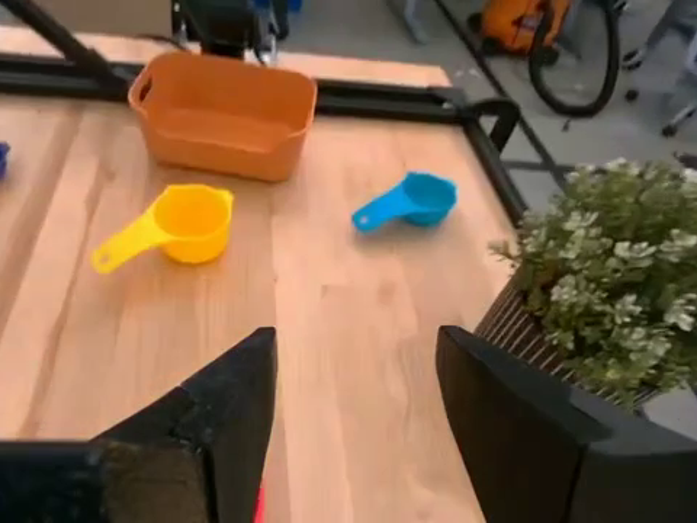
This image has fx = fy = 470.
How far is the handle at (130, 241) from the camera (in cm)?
40.6
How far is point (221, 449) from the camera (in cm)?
6.3
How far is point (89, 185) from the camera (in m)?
0.512
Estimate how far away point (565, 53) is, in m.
2.862
